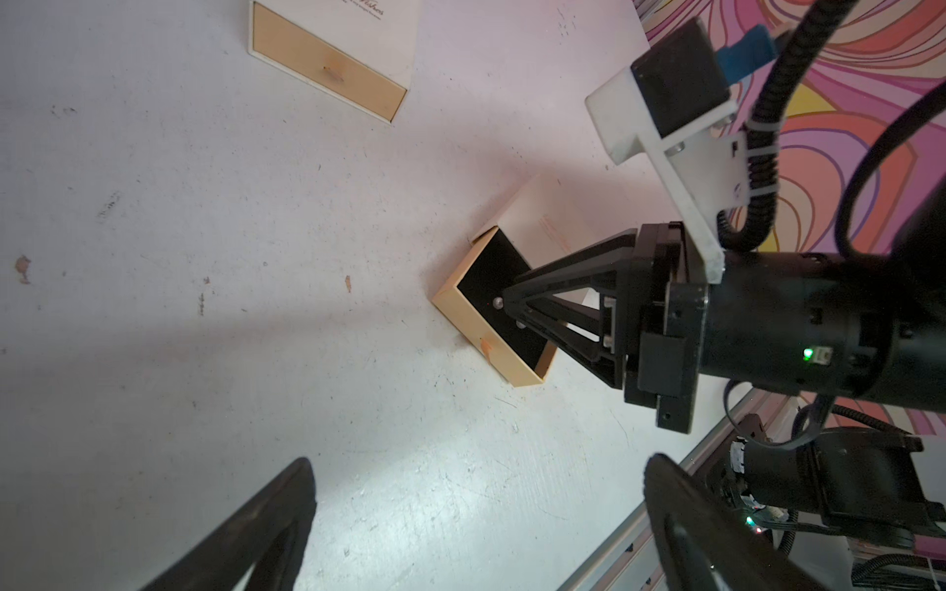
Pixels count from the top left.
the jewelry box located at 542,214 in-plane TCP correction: 55 mm right, 18 mm up
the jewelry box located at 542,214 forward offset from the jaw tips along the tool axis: 204 mm
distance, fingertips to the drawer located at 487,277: 142 mm
